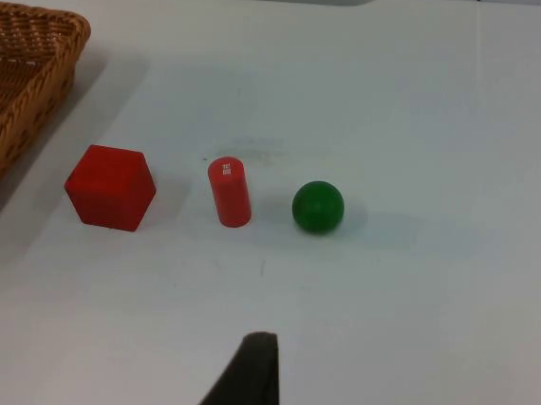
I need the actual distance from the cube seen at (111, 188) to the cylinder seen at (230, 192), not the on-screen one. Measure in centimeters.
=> 9 cm
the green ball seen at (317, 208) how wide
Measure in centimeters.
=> 4 cm
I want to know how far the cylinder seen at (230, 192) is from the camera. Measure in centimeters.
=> 46 cm
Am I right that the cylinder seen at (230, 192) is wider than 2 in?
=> No
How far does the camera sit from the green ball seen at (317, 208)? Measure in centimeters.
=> 46 cm
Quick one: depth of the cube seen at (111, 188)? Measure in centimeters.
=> 46 cm
